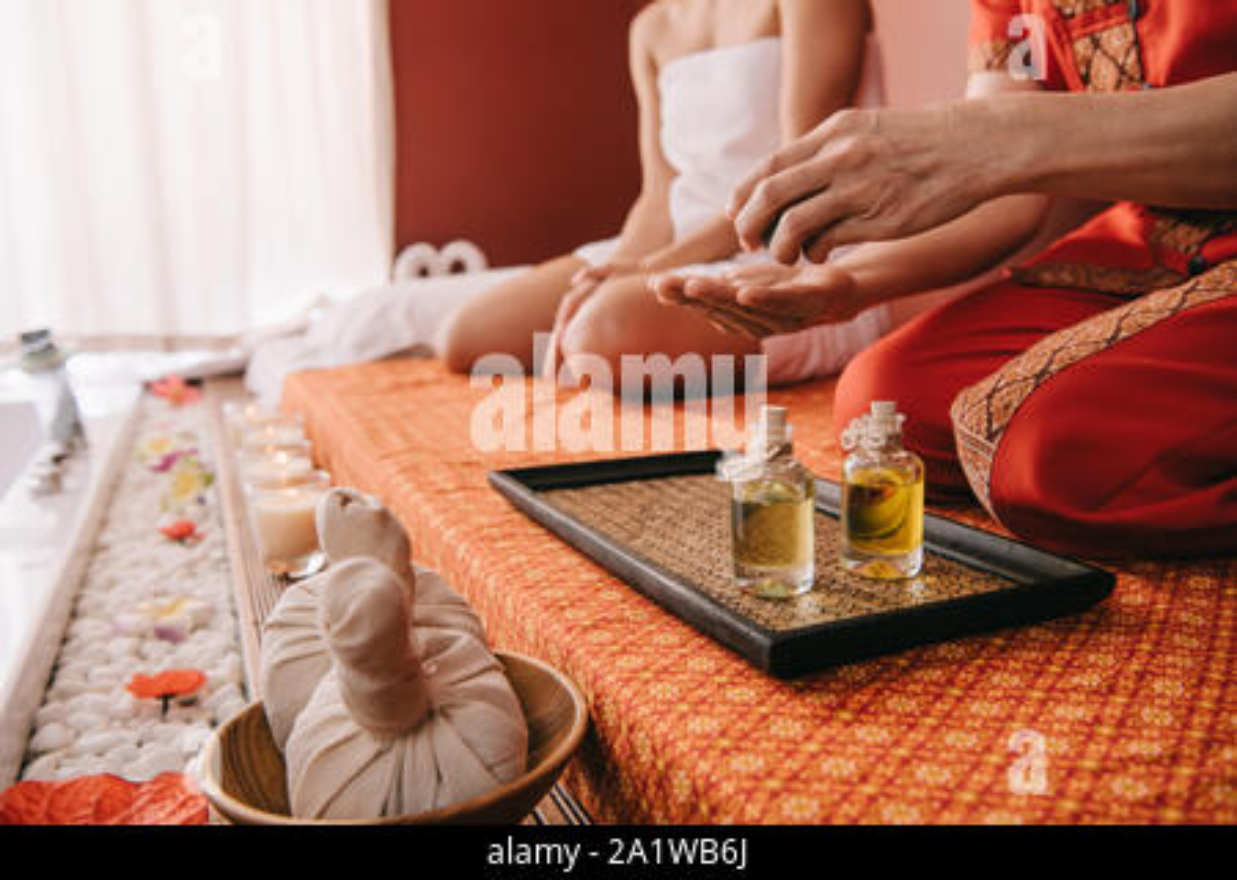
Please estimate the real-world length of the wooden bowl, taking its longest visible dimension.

From one end to the other, the wooden bowl is roughly 17.2 cm.

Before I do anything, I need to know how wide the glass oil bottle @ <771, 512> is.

The glass oil bottle @ <771, 512> is approximately 4.1 cm in width.

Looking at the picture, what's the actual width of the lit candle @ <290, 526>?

A gripper closing on the lit candle @ <290, 526> needs an opening of about 4.7 cm.

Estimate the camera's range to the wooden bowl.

The estimated depth of the wooden bowl from the camera is 66.3 cm.

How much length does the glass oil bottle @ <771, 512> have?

The maximum extent of the glass oil bottle @ <771, 512> is roughly 9.3 cm.

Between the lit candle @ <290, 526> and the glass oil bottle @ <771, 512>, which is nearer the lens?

Of the glass oil bottle @ <771, 512> and the lit candle @ <290, 526>, the lower depth value goes to the glass oil bottle.

